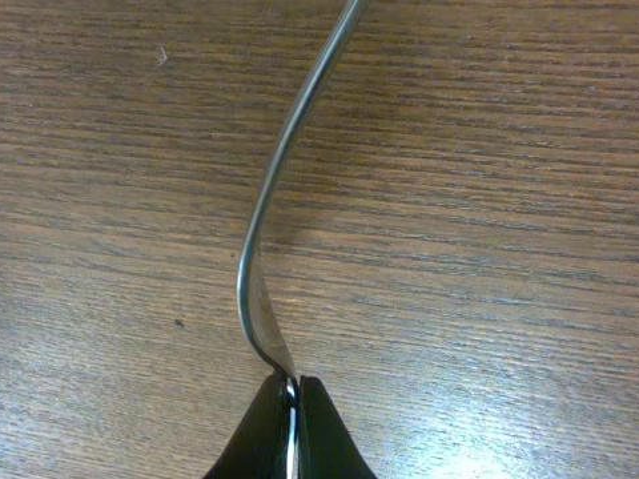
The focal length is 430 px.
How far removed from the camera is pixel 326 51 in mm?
117

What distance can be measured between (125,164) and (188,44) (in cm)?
4.1

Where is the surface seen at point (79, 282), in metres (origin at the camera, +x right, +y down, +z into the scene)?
(-0.081, 0.015, 0.140)

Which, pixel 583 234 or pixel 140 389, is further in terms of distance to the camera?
pixel 140 389

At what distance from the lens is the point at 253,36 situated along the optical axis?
0.119 meters

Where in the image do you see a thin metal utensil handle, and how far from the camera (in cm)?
(284, 147), 12.3 cm

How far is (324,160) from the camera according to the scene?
0.123 m

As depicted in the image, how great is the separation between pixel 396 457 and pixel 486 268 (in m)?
0.067

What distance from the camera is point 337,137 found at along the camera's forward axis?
122mm

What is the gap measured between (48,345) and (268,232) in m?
0.091

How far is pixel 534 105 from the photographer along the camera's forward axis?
0.377 feet

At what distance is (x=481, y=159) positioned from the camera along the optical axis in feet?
0.390

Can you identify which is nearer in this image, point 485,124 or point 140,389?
point 485,124

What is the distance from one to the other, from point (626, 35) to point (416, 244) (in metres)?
0.072

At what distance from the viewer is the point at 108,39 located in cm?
12.3

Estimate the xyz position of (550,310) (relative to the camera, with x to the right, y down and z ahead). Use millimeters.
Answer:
(64, 20, 125)

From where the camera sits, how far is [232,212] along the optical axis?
5.08 inches
